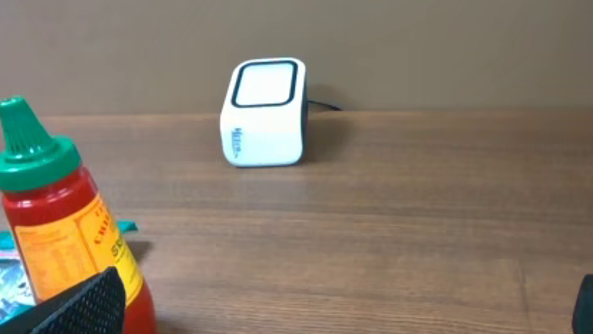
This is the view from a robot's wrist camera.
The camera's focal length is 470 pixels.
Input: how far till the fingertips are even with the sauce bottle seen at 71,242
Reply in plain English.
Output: I'd say 13.8 centimeters.
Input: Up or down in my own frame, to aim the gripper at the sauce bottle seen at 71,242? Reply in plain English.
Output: Shift down.
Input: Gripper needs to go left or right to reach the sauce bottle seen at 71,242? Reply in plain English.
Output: Left.
